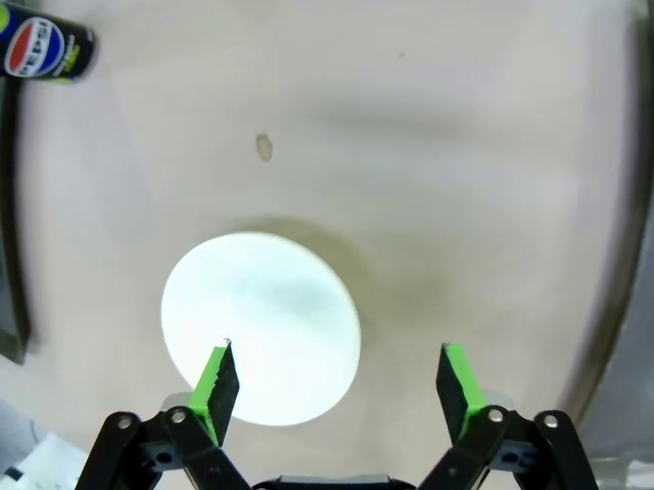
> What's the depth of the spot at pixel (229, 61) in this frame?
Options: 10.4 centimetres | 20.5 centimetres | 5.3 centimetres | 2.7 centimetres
20.5 centimetres
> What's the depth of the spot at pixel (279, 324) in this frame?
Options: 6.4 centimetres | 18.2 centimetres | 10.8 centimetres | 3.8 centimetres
18.2 centimetres
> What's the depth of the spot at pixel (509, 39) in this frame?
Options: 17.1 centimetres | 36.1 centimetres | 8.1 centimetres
17.1 centimetres
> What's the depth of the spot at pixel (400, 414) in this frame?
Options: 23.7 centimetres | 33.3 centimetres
23.7 centimetres
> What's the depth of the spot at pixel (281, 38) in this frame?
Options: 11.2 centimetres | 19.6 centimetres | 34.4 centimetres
19.6 centimetres
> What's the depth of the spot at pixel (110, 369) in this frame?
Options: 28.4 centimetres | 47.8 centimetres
28.4 centimetres
